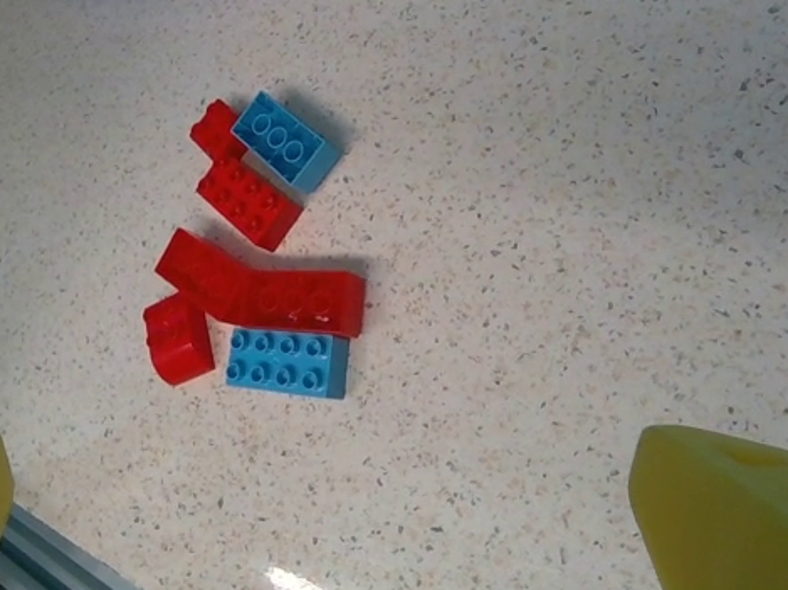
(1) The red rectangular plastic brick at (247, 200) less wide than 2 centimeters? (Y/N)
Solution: N.
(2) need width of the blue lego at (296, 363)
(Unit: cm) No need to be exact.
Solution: roughly 3 centimeters
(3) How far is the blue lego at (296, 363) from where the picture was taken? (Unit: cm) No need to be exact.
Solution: It's about 34 centimeters away.
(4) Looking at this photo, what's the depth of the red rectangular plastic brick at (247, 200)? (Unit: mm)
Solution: 384 millimeters from the camera.
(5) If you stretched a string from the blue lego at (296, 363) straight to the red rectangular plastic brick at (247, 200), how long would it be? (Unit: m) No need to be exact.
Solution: Looks like 0.10 meters.
